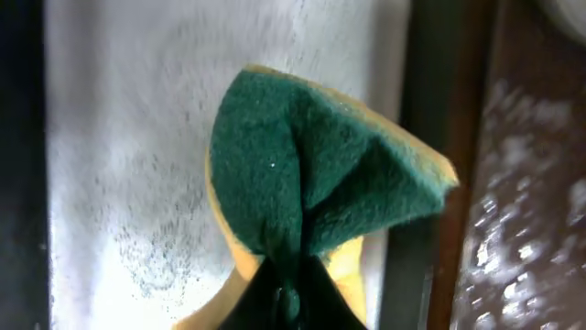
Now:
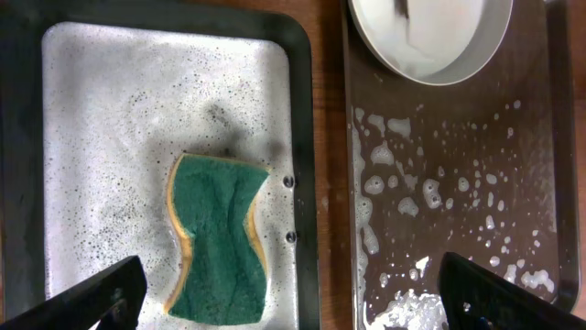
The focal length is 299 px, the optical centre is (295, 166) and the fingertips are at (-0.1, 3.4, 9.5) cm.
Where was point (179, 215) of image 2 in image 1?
[228, 218]
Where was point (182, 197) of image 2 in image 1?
[232, 179]
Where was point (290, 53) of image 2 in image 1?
out of view
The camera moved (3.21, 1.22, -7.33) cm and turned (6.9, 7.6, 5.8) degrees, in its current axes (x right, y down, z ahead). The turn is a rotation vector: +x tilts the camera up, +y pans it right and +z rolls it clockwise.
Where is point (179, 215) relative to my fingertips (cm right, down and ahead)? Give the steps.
Match in image 1: (228, 218)
Lens distortion: small
With the camera's turn undone = (228, 218) rotated by (-6.9, -7.6, -5.8) degrees = (190, 268)
Shift in y = 268 − 215 = 53 px
Pixels from centre = 268 − 166 = 102 px
Depth = (focal length × move down − pixels from centre × move ahead) / shift = (299 × 1.22 − 102 × (-7.33)) / 53 = (364.78 − (-747.66)) / 53 = 1112.44 / 53 = 21.0 cm
Right of the camera = (x − centre x) × depth / focal length = (179 − 295) × 21.0 / 299 = -8.1 cm
Down from the camera = (y − centre y) × depth / focal length = (215 − 166) × 21.0 / 299 = 3.4 cm
From the fingertips = (right, down, depth) − fingertips = (-8.1, 3.4, 21.0) − (-0.1, 3.4, 9.5) = (-8.0, 0.0, 11.5) cm
Between the fingers? no
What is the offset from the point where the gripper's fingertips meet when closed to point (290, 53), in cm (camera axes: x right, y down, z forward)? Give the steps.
Match in image 1: out of view, so can't triangulate
Depth ≈ 24.8 cm
Right of the camera = (x − centre x) × depth / focal length = (290 − 295) × 24.8 / 299 = -0.4 cm
Down from the camera = (y − centre y) × depth / focal length = (53 − 166) × 24.8 / 299 = -9.4 cm
From the fingertips = (right, down, depth) − fingertips = (-0.4, -9.4, 24.8) − (-0.1, 3.4, 9.5) = (-0.3, -12.8, 15.3) cm
Between the fingers? no
